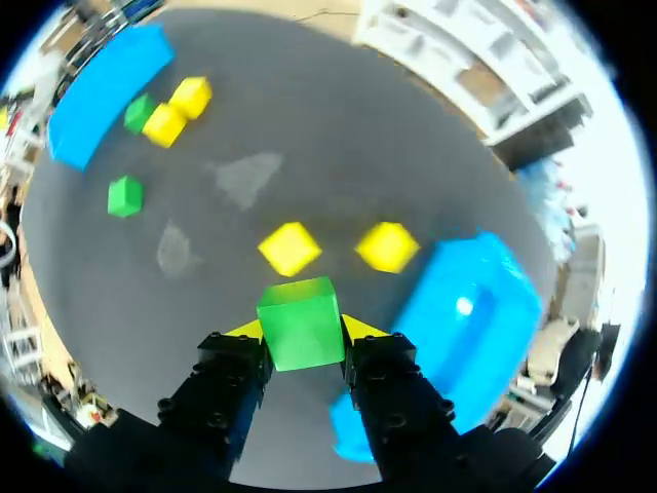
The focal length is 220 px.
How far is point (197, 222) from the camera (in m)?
0.184
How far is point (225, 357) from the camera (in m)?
0.070
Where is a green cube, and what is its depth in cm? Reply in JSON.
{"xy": [298, 312], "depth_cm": 8.8}
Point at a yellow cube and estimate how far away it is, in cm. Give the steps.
Location: (291, 249)
Opposite edges: (271, 264), (308, 234)
Apparent span = √((308 - 271)² + (264 - 234)²) = 48 px
Actual span ≈ 3.5 cm
Depth = focal length · actual span / apparent span = 220 · 3.5 / 48 = 16.0 cm
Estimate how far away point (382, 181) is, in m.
0.198
